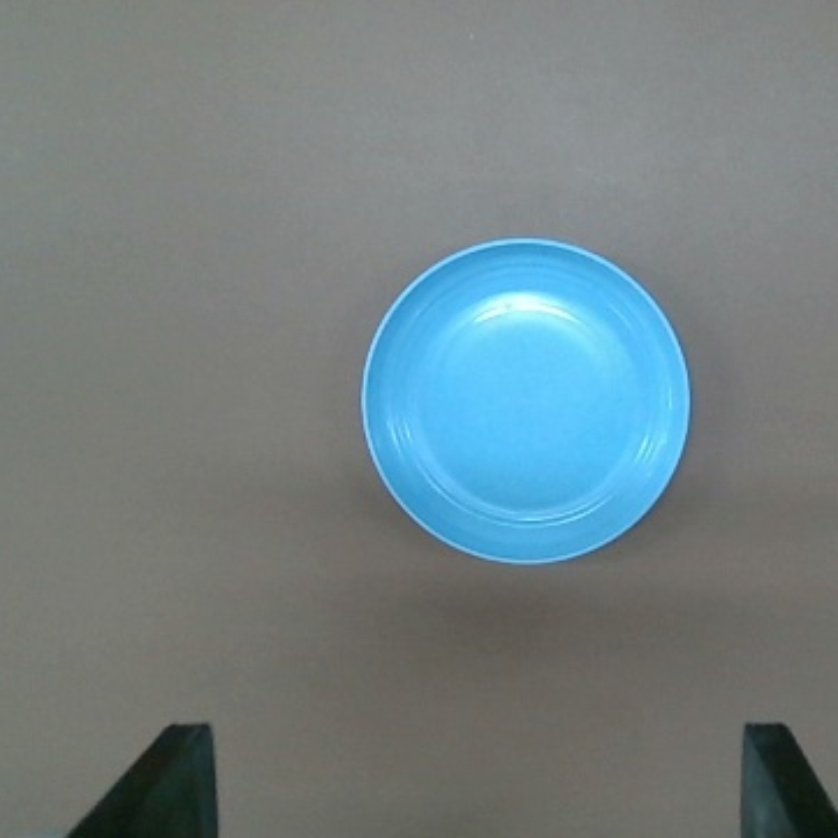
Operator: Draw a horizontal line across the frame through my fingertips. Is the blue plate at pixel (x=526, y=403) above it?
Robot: Yes.
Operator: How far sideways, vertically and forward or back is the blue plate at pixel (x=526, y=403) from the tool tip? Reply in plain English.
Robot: To bring the fingertips to the blue plate at pixel (x=526, y=403), the gripper must move 0.3 cm right, 2.7 cm up and 40.1 cm forward.
